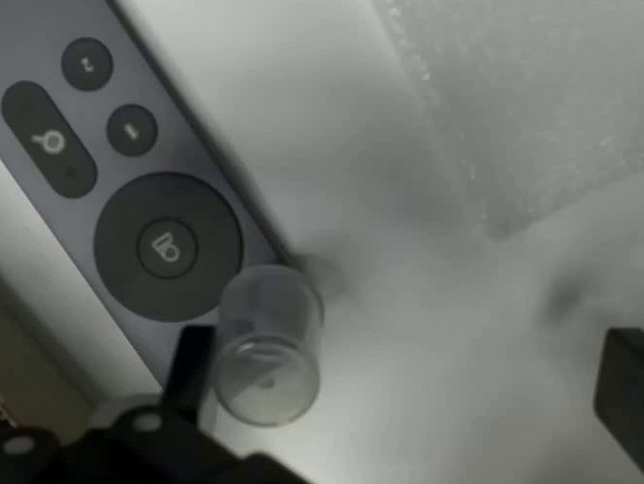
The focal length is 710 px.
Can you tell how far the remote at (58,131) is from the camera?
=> 17.8 cm
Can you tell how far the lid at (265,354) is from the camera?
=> 14.3 cm
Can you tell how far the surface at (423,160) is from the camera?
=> 18.8 cm
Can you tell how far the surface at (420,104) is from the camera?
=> 18.6 cm
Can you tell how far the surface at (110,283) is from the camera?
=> 18.2 cm
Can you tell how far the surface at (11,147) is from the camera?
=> 17.8 cm
